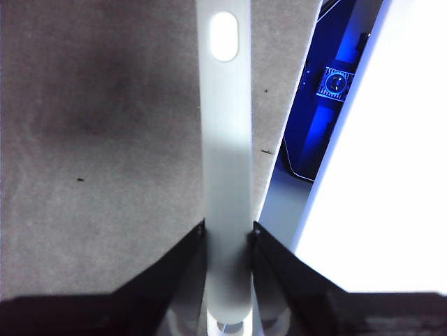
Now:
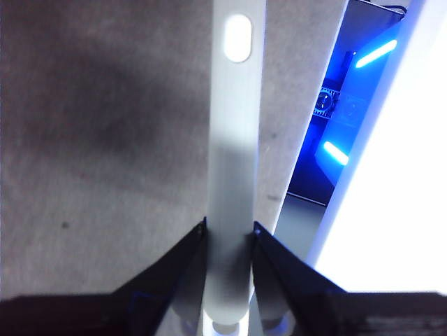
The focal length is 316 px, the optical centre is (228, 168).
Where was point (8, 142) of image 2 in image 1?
[30, 103]
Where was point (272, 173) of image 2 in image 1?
[265, 128]
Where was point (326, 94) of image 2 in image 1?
[340, 76]
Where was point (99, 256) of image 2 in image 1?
[111, 207]
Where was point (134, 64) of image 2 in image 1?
[137, 27]
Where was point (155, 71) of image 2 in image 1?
[156, 33]
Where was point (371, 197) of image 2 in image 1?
[361, 149]
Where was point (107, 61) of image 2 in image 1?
[114, 26]
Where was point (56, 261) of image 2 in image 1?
[73, 212]
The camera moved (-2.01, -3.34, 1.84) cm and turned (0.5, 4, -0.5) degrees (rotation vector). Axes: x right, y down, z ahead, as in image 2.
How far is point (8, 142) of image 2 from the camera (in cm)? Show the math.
Same point in image 1: (30, 103)
Lens distortion: small
With the camera's turn undone = (30, 103) rotated by (-0.5, -4, 0.5) degrees = (-1, 101)
Parallax in y = 101 − 142 = -41 px
Pixels from centre = 101 − 168 = -67 px
Depth = (focal length × move down − pixels from centre × move ahead) ÷ parallax = (316 × (-3.34) − (-67) × 1.84) ÷ (-41) = (-1055.44 − (-123.28)) ÷ (-41) = -932.16 ÷ (-41) = 22.7 cm
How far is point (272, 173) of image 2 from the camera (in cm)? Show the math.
Same point in image 1: (265, 128)
Lens distortion: small
With the camera's turn undone = (265, 128) rotated by (-0.5, -4, 0.5) degrees = (243, 131)
Parallax in y = 131 − 173 = -42 px
Pixels from centre = 131 − 168 = -37 px
Depth = (focal length × move down − pixels from centre × move ahead) ÷ parallax = (316 × (-3.34) − (-37) × 1.84) ÷ (-42) = (-1055.44 − (-68.08)) ÷ (-42) = -987.36 ÷ (-42) = 23.5 cm
